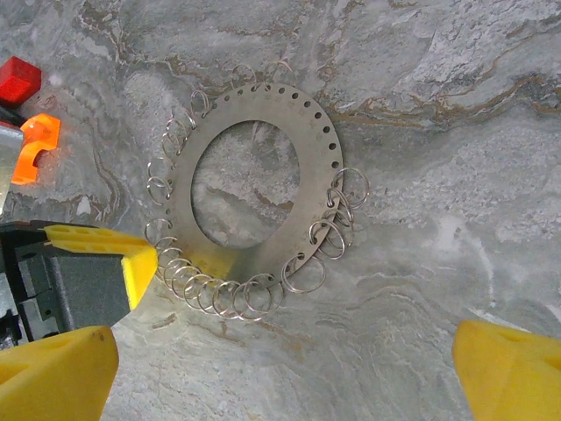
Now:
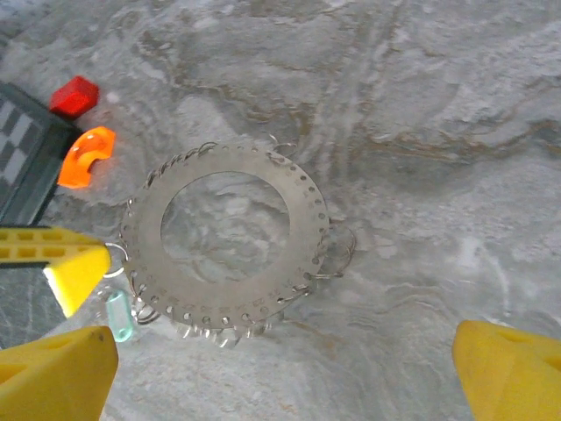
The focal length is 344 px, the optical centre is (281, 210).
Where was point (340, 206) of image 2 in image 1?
[303, 188]
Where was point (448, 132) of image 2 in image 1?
[420, 96]
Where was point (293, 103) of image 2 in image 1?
[247, 73]
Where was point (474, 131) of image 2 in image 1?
[450, 92]
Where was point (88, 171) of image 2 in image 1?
[34, 164]
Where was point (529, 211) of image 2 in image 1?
[514, 183]
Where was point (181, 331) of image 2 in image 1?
[140, 337]
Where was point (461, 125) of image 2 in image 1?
[435, 86]
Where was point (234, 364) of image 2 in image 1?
[197, 371]
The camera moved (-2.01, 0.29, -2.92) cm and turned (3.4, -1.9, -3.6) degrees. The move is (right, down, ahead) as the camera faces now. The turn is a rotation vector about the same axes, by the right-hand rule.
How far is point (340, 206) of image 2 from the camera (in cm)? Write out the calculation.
In image 1: (303, 188)
Lens distortion: small
Corrected for the turn = (303, 188) rotated by (-3.4, 1.9, 3.6) degrees = (315, 210)
Disparity in x = 315 - 340 = -25 px
Pixels from centre = 315 - 281 = 34 px
Depth = (focal length · move right - pixels from centre · move ahead) / disparity = (344 · (-2.01) - 34 · (-2.92)) / (-25) = (-691.44 - (-99.28)) / (-25) = -592.16 / (-25) = 23.7 cm
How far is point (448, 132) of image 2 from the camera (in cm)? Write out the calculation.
In image 1: (420, 96)
Lens distortion: small
Corrected for the turn = (420, 96) rotated by (-3.4, 1.9, 3.6) degrees = (437, 126)
Disparity in x = 437 - 448 = -11 px
Pixels from centre = 437 - 281 = 156 px
Depth = (focal length · move right - pixels from centre · move ahead) / disparity = (344 · (-2.01) - 156 · (-2.92)) / (-11) = (-691.44 - (-455.52)) / (-11) = -235.92 / (-11) = 21.4 cm
